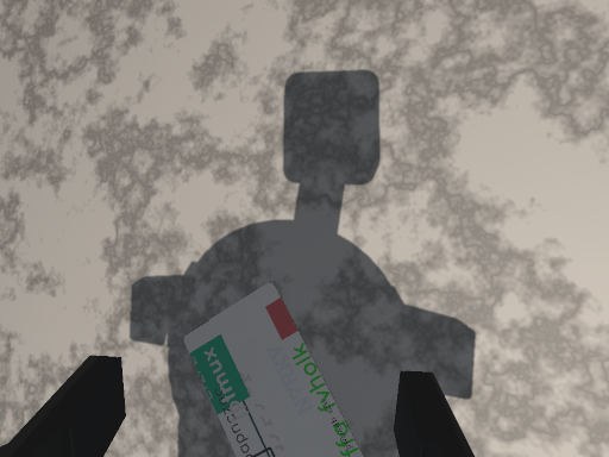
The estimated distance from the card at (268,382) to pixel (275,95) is 13 centimeters.
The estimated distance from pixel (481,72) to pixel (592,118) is 5 centimeters.
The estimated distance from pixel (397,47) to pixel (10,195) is 23 centimeters.
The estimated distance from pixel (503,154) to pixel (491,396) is 9 centimeters.
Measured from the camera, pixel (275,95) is 23 centimeters away.
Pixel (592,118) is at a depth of 19 centimeters.
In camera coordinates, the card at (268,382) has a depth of 22 centimeters.
